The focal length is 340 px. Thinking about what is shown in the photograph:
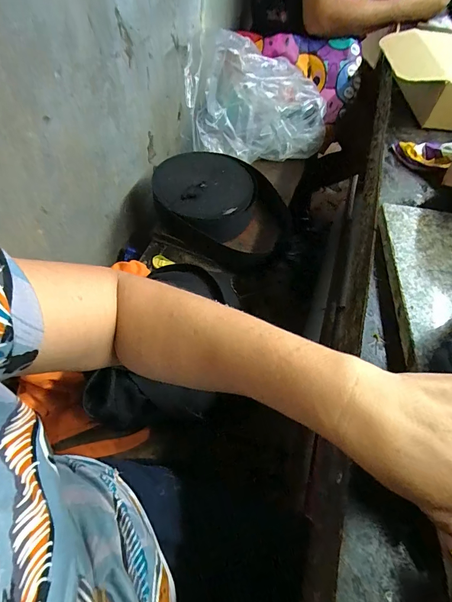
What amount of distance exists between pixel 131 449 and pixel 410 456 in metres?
0.43

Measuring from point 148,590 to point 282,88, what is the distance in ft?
3.19

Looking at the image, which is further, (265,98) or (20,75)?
(265,98)

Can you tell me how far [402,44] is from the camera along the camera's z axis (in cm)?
62.7

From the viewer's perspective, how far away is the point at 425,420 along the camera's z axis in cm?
18.7

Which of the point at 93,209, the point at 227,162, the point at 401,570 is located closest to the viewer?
the point at 401,570

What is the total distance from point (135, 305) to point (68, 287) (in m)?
0.05

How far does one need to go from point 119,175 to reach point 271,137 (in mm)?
386

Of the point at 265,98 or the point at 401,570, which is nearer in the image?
the point at 401,570

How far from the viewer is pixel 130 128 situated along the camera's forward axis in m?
0.71

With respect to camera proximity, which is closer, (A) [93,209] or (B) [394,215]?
(B) [394,215]

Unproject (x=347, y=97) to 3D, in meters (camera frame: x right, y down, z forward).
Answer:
(0.323, -0.541, 0.904)

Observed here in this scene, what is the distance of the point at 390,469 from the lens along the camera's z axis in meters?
0.19

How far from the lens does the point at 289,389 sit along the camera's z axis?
0.21m

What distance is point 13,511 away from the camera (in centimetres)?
19.7

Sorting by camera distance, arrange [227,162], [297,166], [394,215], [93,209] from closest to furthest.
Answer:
[394,215]
[93,209]
[227,162]
[297,166]

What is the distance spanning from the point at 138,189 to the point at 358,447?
0.71 m

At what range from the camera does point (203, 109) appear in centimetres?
76.2

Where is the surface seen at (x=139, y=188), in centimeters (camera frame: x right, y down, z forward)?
(-19.1, -25.1, 75.8)

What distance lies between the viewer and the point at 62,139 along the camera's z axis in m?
0.54

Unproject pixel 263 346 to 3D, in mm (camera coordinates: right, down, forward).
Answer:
(25, 30, 225)

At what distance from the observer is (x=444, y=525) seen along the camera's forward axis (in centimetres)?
21.2
